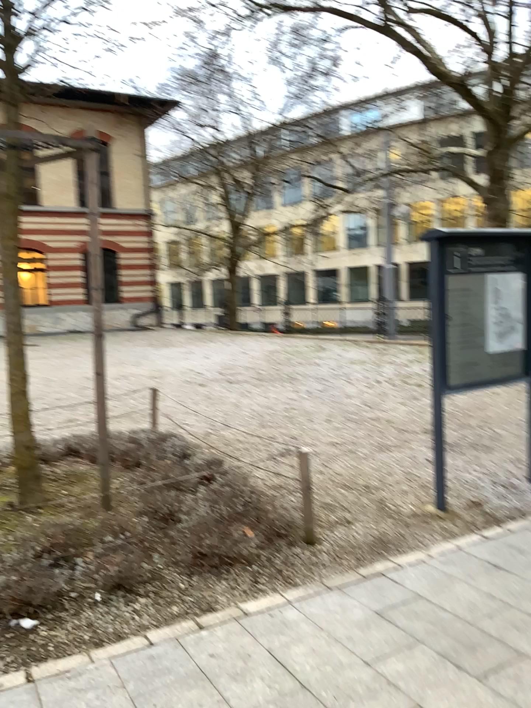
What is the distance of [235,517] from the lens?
3.81 m

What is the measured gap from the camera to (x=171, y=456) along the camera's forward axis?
186 inches

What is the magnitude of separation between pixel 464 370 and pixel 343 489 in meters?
1.34

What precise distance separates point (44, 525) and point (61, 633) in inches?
35.3

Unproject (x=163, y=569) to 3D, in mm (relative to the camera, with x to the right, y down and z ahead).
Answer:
(-547, 1209, 3172)

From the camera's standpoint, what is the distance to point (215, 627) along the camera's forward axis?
2.70 m

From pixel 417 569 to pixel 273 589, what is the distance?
0.81 m

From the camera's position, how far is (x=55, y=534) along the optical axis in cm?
339

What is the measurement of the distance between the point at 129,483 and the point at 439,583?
2.18 metres

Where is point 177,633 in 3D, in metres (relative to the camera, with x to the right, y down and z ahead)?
(-0.40, 1.30, 2.66)

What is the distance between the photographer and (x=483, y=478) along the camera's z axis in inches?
185

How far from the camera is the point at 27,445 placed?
161 inches

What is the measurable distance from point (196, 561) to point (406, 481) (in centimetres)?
205

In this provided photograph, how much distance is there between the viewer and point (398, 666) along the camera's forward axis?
2.37m

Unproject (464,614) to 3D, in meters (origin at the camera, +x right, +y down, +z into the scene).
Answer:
(0.94, 1.26, 2.76)

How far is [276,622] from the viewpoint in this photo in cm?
272

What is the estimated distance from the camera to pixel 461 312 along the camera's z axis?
13.8 ft
